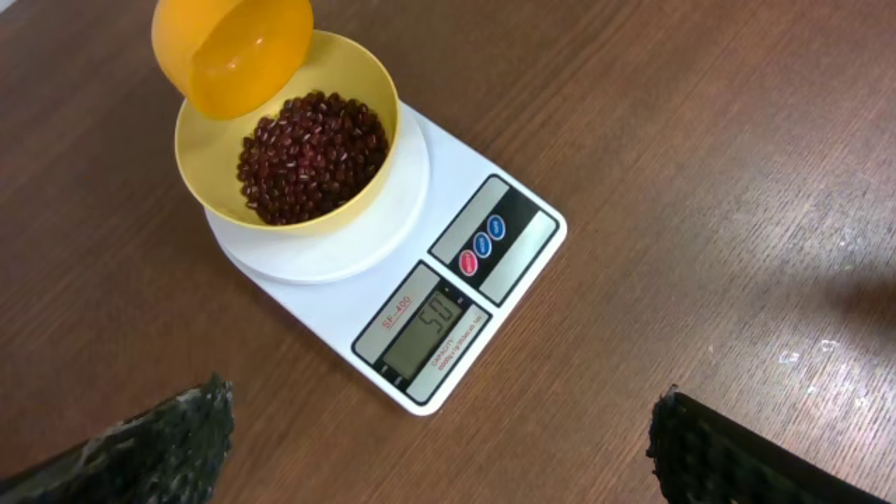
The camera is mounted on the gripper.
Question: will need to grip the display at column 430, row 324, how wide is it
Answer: 2.1 cm

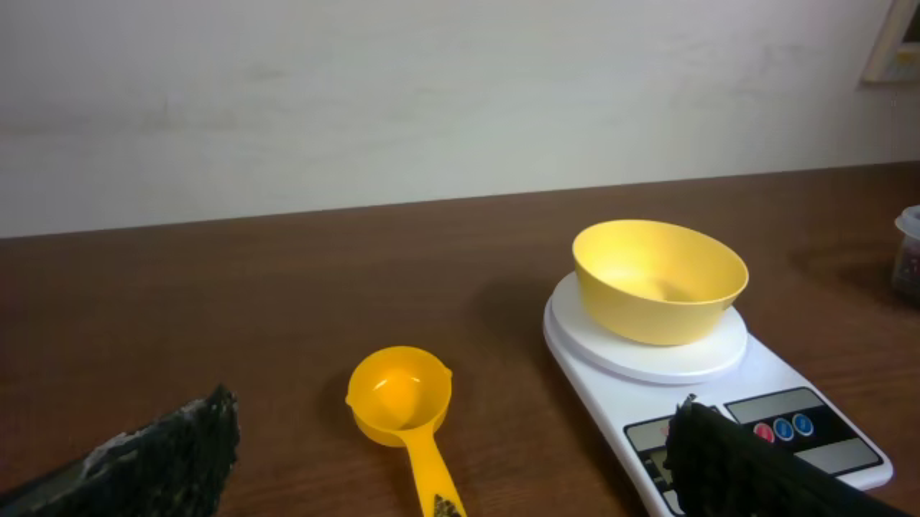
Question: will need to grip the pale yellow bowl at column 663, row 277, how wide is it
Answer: 11.1 cm

